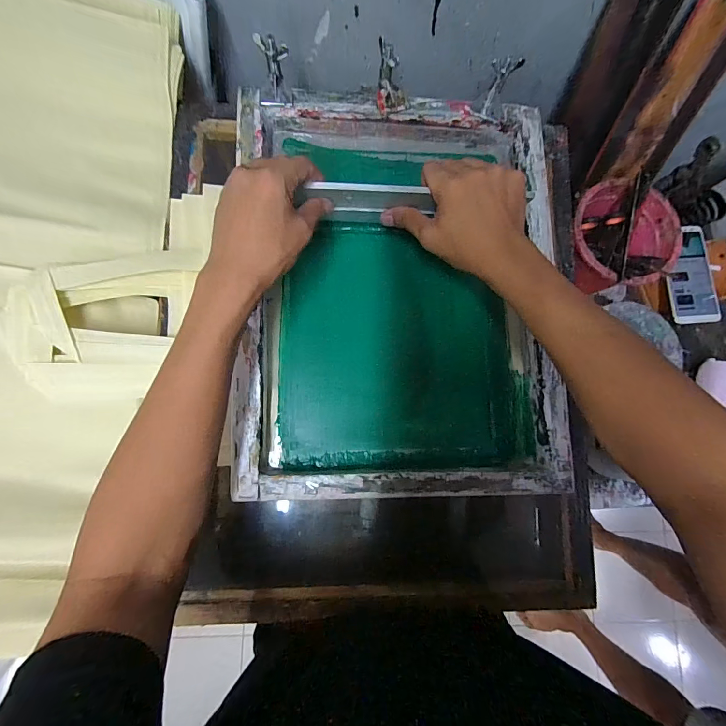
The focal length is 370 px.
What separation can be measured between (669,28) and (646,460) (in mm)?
548

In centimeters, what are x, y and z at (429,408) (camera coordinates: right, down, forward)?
(7.8, 5.3, 42.9)

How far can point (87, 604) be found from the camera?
227mm

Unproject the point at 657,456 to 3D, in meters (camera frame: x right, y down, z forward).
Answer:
(0.202, 0.064, 0.251)

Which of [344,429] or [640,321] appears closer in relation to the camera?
[344,429]

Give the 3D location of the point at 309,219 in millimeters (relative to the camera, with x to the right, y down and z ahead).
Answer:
(-48, -128, 327)

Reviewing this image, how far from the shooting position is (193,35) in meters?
0.442

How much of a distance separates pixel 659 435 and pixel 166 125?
0.584 metres

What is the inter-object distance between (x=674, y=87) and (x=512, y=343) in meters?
0.422

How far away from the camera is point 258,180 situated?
0.925 ft

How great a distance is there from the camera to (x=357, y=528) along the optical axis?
48.1 cm

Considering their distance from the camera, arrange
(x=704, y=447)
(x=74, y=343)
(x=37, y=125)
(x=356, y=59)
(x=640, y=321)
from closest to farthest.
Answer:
(x=704, y=447) < (x=74, y=343) < (x=37, y=125) < (x=356, y=59) < (x=640, y=321)

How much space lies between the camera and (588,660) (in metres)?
1.137

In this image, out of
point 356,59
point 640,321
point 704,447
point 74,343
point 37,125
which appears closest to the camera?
point 704,447

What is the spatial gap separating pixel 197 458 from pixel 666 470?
33.1cm

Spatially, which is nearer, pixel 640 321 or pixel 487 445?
pixel 487 445

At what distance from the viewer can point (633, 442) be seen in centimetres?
26.5

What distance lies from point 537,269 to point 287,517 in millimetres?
402

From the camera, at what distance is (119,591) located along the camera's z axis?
0.238 metres

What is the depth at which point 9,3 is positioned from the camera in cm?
38.4

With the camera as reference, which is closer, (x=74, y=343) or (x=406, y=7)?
(x=74, y=343)

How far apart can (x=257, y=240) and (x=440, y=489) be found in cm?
29.1

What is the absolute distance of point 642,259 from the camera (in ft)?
1.747
